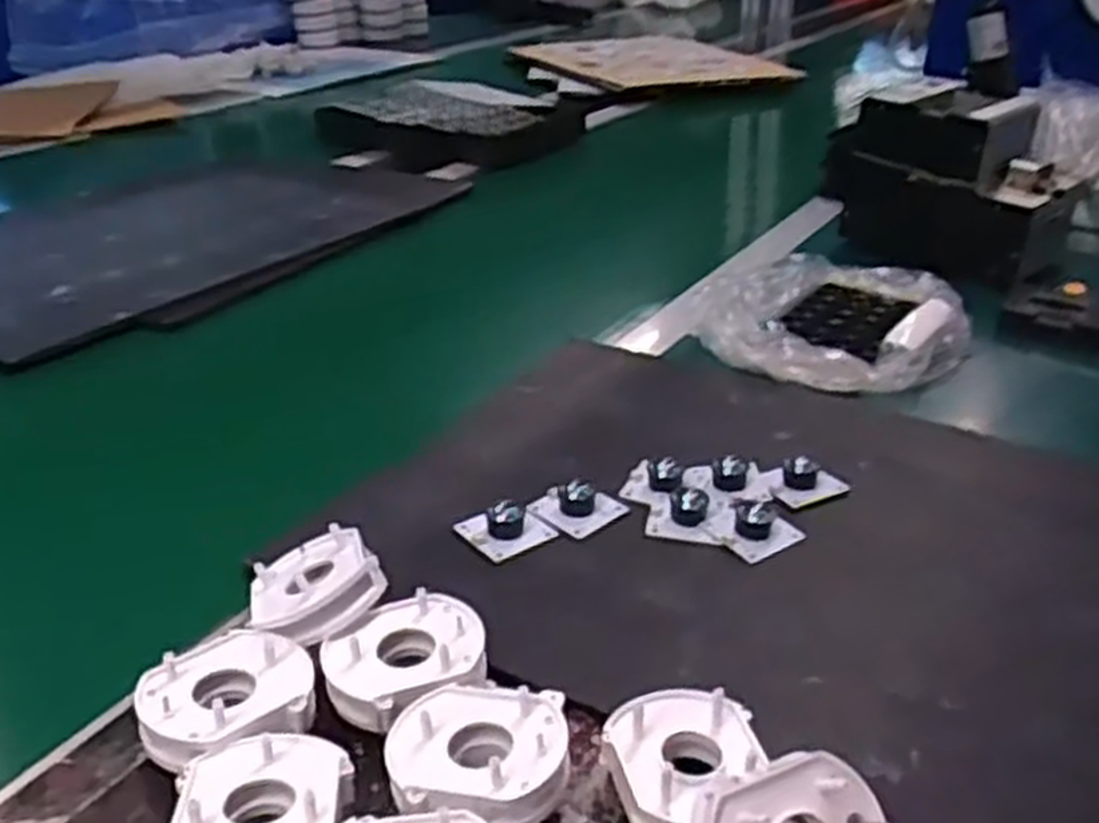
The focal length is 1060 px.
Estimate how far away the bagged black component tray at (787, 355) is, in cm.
85.6
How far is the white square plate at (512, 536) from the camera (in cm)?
59.0
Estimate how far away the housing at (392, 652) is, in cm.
46.9
